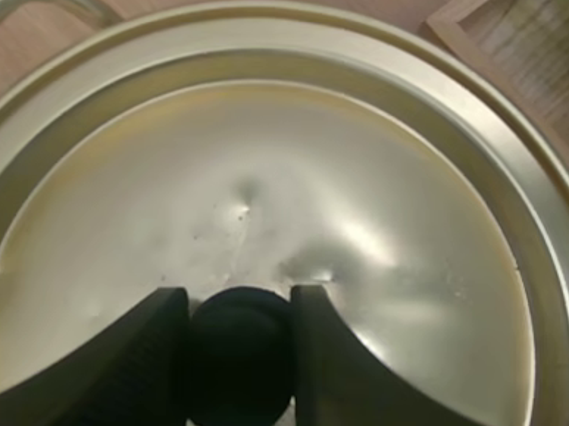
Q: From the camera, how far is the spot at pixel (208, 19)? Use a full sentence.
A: From where the picture was taken, the spot at pixel (208, 19) is about 14 centimeters away.
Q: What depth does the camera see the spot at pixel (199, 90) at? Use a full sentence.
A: The spot at pixel (199, 90) sits 15 centimeters from the camera.
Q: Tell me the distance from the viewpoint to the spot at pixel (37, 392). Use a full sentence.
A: From where the picture was taken, the spot at pixel (37, 392) is about 8 centimeters away.
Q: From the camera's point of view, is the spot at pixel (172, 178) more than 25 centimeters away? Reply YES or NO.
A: NO
